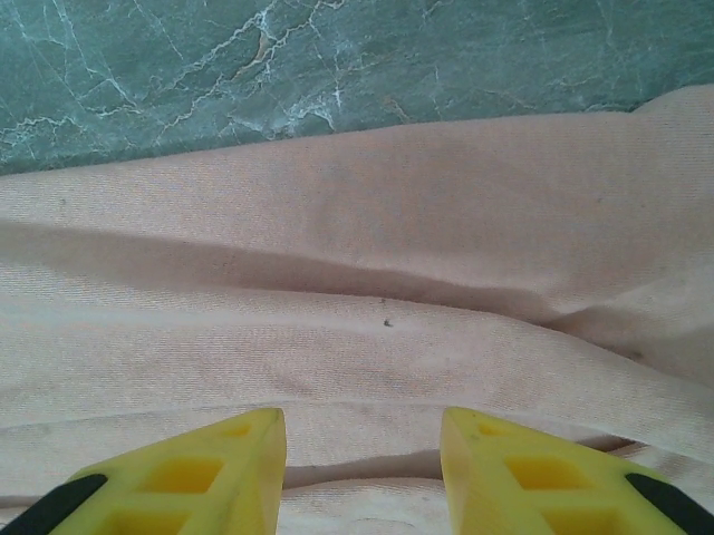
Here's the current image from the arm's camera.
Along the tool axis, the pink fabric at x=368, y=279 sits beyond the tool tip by six centimetres.
